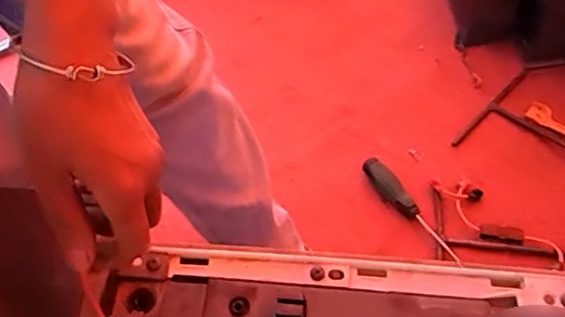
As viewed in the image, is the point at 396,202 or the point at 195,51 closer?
the point at 195,51

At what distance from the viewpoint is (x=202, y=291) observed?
40.1 cm

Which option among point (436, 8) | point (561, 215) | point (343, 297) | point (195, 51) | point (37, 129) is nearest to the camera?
point (37, 129)

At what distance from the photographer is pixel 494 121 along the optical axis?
887mm

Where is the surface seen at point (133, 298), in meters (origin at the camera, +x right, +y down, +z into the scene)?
(-0.105, 0.099, 0.399)

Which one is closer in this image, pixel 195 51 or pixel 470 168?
pixel 195 51

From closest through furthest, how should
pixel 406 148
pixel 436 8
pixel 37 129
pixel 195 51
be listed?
pixel 37 129
pixel 195 51
pixel 406 148
pixel 436 8

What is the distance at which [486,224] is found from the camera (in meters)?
0.777

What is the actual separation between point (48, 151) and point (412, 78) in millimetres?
780

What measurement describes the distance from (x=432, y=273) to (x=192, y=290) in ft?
0.569

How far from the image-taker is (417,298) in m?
0.395

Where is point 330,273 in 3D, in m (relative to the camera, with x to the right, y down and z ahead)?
(0.035, 0.083, 0.406)

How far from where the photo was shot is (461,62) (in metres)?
0.962

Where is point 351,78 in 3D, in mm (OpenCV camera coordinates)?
(120, -140, 983)

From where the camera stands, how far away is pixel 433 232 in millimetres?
779

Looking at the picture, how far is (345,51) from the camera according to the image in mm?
1035

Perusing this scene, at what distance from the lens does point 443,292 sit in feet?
1.320

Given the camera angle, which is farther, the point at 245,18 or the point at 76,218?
the point at 245,18

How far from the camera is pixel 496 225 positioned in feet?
2.532

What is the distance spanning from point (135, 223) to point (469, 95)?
0.748m

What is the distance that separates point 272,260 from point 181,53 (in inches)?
8.05

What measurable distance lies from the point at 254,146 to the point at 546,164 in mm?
478

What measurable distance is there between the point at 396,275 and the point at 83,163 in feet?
0.789
